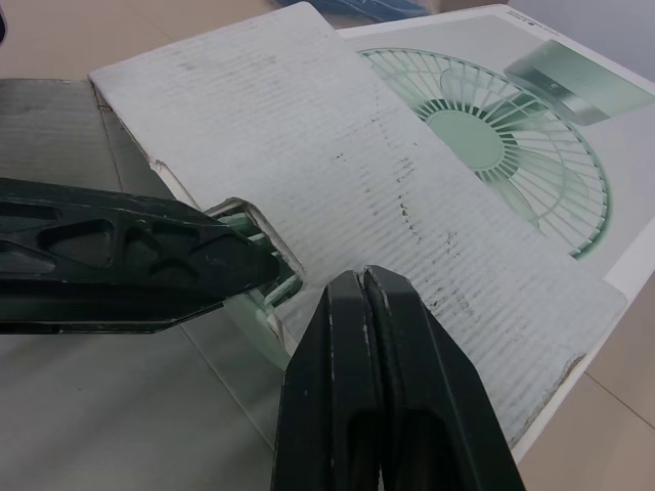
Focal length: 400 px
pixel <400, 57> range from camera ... 17 cm
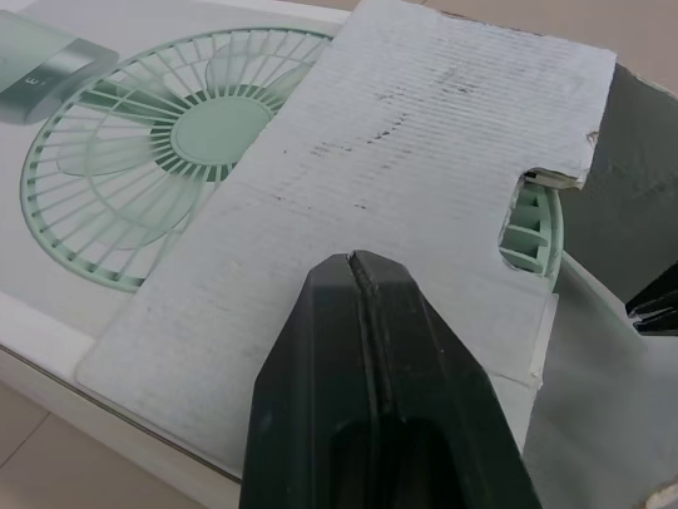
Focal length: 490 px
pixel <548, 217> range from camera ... 11 cm
